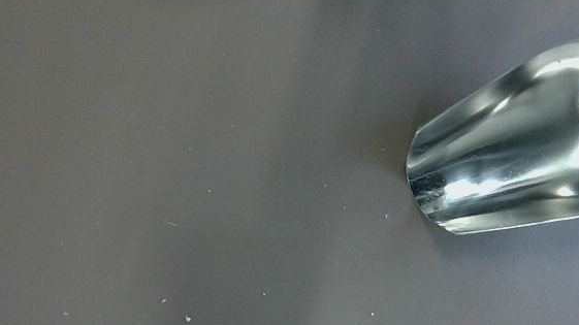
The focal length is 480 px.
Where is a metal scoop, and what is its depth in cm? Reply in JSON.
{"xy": [536, 138], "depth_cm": 27.9}
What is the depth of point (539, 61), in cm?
27.4
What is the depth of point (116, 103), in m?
0.31
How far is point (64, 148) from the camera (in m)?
0.31
